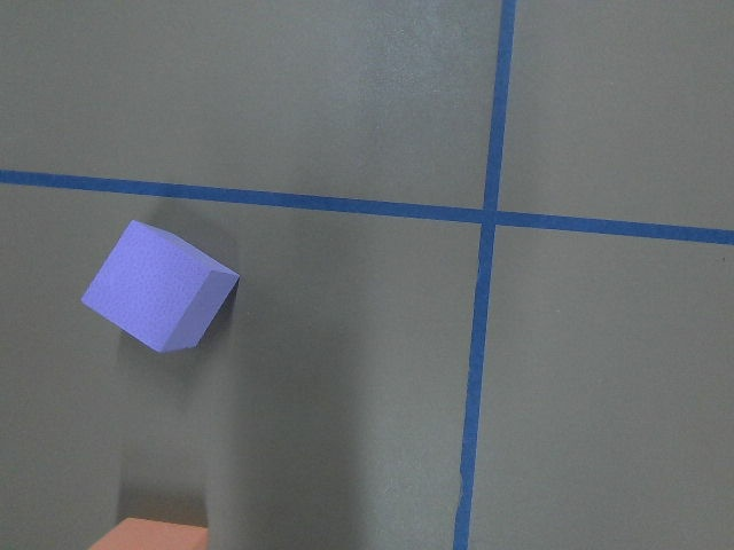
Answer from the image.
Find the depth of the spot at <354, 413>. The camera is 37.7 cm from the spot at <354, 413>.
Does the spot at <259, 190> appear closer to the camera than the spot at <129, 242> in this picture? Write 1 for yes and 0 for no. 0
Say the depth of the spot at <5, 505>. Looks like 38.5 cm.
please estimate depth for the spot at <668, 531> It's about 36.3 cm away.
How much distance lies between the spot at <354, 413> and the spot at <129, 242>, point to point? I get 19.0 cm.
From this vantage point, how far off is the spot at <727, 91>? The depth is 37.6 cm.
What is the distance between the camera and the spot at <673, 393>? Close to 36.7 cm.
